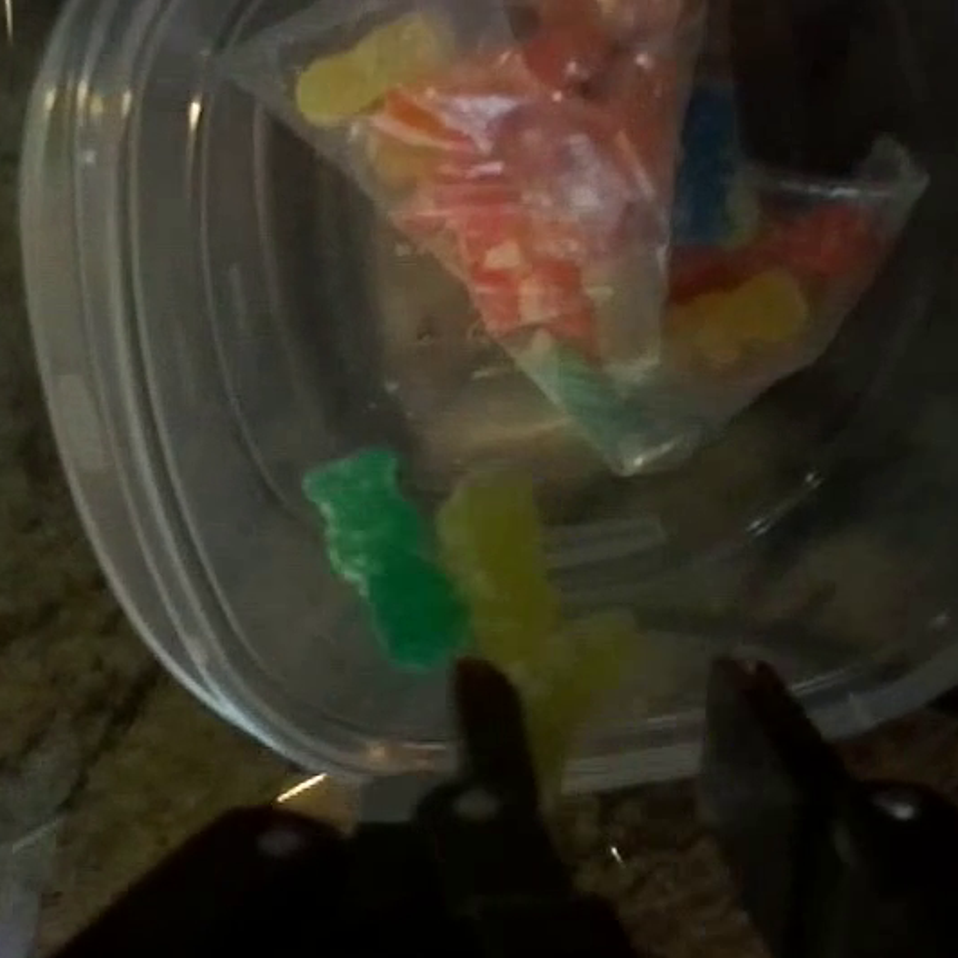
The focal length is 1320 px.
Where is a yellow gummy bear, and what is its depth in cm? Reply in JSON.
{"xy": [403, 51], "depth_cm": 21.4}
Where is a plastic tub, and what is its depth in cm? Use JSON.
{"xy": [852, 542], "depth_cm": 31.0}
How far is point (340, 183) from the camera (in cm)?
26.6
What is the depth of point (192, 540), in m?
0.21
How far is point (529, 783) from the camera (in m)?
0.14
